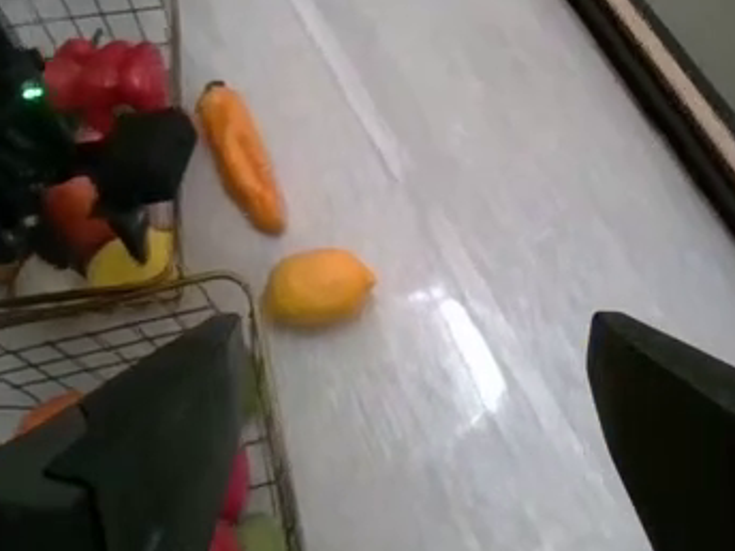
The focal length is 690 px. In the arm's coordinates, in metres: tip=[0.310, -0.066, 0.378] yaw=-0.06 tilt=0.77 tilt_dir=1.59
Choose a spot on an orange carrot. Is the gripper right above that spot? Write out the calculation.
Orange carrot: at (242, 161)
Going straight down, the gripper lands at: (411, 479)
Gap right in the image ≈ -0.121 m
Gap up in the image ≈ 0.226 m
Image right, in the arm's axes = (cos(yaw), sin(yaw)) = (cos(-0.06), sin(-0.06)) = (0.998, -0.060)
Image up, in the arm's axes = (-sin(yaw), cos(yaw)) = (0.060, 0.998)
Move = gap right * image right + gap up * image up = -0.121 * (0.998, -0.060) + 0.226 * (0.060, 0.998) = (-0.107, 0.233) m
New position = tip + move = (0.310, -0.066) + (-0.107, 0.233) = (0.203, 0.167) m
Distance to move = sqrt((-0.107)^2 + 0.233^2) = 0.256 m
Lined up (within 0.02 m)? 0.256 >= 0.02, so no
